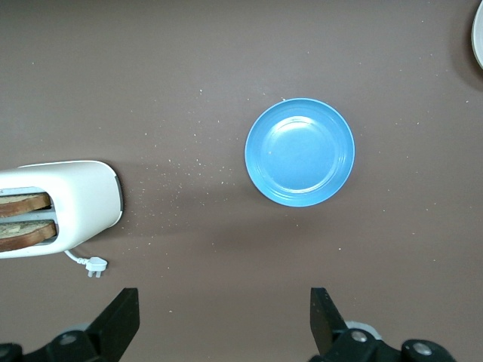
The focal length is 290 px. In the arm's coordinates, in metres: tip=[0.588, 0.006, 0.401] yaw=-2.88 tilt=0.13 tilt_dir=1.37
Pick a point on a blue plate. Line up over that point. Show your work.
Blue plate: pixel (299, 151)
Going straight down, the gripper lands at: (250, 176)
Gap right in the image ≈ 0.093 m
Gap up in the image ≈ 0.042 m
Image right, in the arm's axes = (cos(yaw), sin(yaw)) = (cos(-2.88), sin(-2.88)) = (-0.966, -0.259)
Image up, in the arm's axes = (-sin(yaw), cos(yaw)) = (0.259, -0.966)
Move = gap right * image right + gap up * image up = 0.093 * (-0.966, -0.259) + 0.042 * (0.259, -0.966) = (-0.079, -0.065) m
Goal = tip + move = (0.588, 0.006) + (-0.079, -0.065) = (0.509, -0.059) m
Distance to move = sqrt((-0.079)^2 + (-0.065)^2) = 0.102 m
Lined up before the move (within 0.02 m)? 0.102 >= 0.02, so no
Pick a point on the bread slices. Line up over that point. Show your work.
Bread slices: pixel (26, 235)
Going straight down, the gripper lands at: (250, 176)
Gap right in the image ≈ -0.294 m
Gap up in the image ≈ -0.045 m
Image right, in the arm's axes = (cos(yaw), sin(yaw)) = (cos(-2.88), sin(-2.88)) = (-0.966, -0.259)
Image up, in the arm's axes = (-sin(yaw), cos(yaw)) = (0.259, -0.966)
Move = gap right * image right + gap up * image up = -0.294 * (-0.966, -0.259) + (-0.045) * (0.259, -0.966) = (0.272, 0.120) m
Goal = tip + move = (0.588, 0.006) + (0.272, 0.120) = (0.860, 0.126) m
Distance to move = sqrt(0.272^2 + 0.120^2) = 0.297 m
Lined up before the move (within 0.02 m)? 0.297 >= 0.02, so no
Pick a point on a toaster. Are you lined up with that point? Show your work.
Toaster: pixel (84, 204)
Going straight down, the gripper lands at: (250, 176)
Gap right in the image ≈ -0.253 m
Gap up in the image ≈ -0.021 m
Image right, in the arm's axes = (cos(yaw), sin(yaw)) = (cos(-2.88), sin(-2.88)) = (-0.966, -0.259)
Image up, in the arm's axes = (-sin(yaw), cos(yaw)) = (0.259, -0.966)
Move = gap right * image right + gap up * image up = -0.253 * (-0.966, -0.259) + (-0.021) * (0.259, -0.966) = (0.239, 0.086) m
Goal = tip + move = (0.588, 0.006) + (0.239, 0.086) = (0.827, 0.092) m
Distance to move = sqrt(0.239^2 + 0.086^2) = 0.254 m
Lined up (within 0.02 m)? 0.254 >= 0.02, so no
